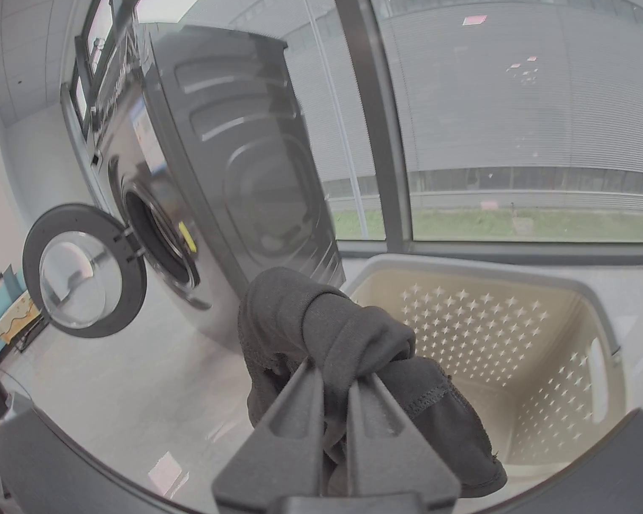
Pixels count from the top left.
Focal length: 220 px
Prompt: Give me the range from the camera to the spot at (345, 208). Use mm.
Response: 916

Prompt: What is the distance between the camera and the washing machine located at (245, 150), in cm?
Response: 37.2

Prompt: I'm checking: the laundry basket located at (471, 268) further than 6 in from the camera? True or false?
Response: true

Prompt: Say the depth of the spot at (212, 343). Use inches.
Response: 31.2

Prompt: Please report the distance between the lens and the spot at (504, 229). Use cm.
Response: 66.4

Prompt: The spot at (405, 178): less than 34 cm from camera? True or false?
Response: false

